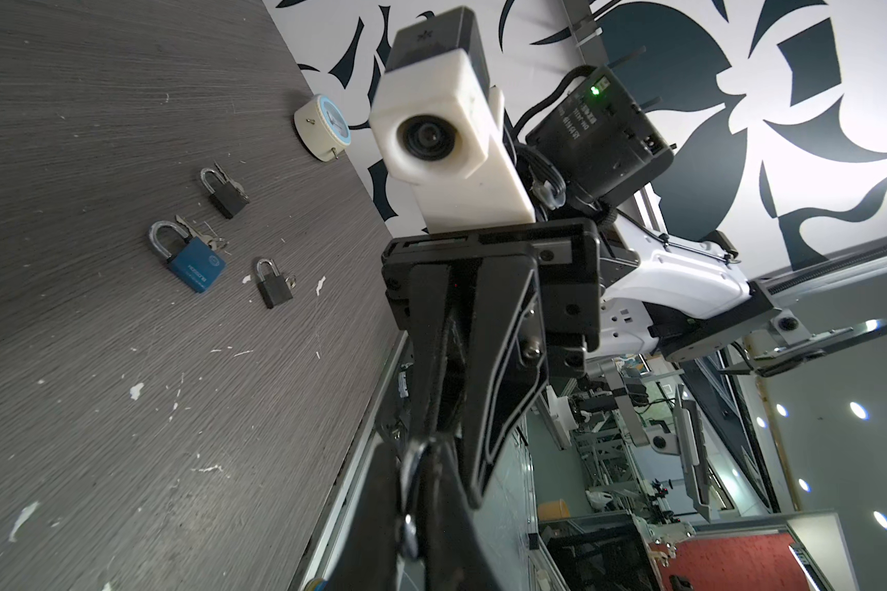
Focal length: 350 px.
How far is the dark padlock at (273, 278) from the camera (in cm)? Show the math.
Actual span ≈ 5.4 cm
Endpoints: (264, 258), (285, 302)
Apparent span = √((285 − 264)² + (302 − 258)²) = 49 px
Depth = focal length × actual span / apparent span = 350 × 5.4 / 49 = 38.6 cm
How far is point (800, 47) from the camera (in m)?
0.515
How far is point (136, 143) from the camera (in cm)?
30.8
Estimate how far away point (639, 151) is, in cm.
17.6
